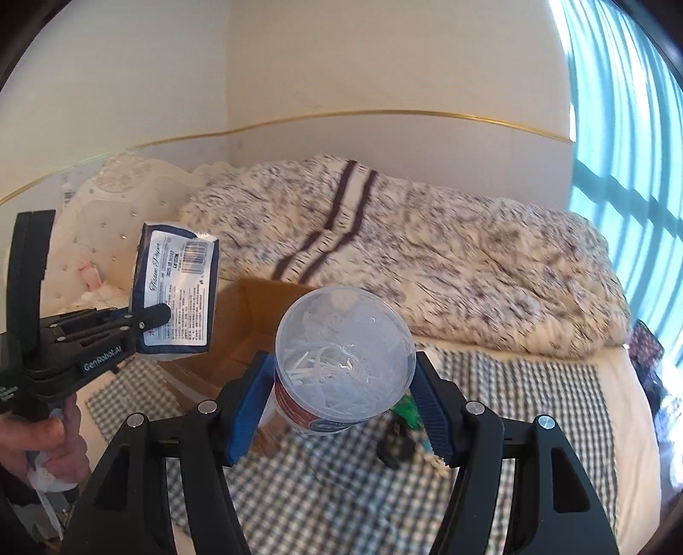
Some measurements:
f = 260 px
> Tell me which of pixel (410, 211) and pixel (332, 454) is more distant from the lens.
Pixel (410, 211).
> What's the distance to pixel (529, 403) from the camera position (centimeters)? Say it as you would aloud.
Thirty-five centimetres.
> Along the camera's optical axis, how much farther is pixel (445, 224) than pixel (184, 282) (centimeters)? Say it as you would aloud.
Fifty-six centimetres.
